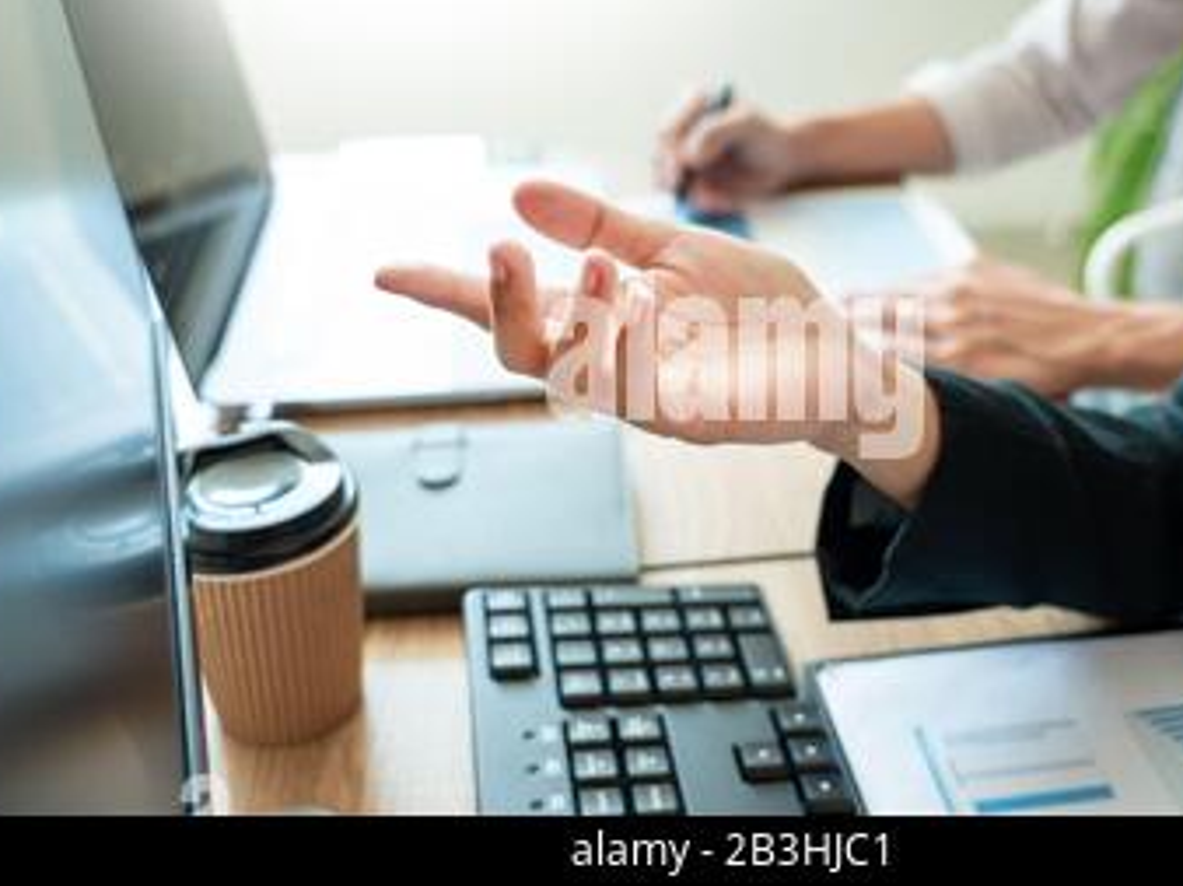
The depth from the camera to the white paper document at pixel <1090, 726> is 39.5 inches.
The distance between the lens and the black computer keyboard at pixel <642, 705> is 39.6 inches.
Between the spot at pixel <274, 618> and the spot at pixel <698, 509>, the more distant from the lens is the spot at pixel <698, 509>.
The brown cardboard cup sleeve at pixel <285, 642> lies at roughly 38.2 inches from the camera.
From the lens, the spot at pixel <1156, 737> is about 39.3 inches away.
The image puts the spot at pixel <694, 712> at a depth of 39.4 inches.
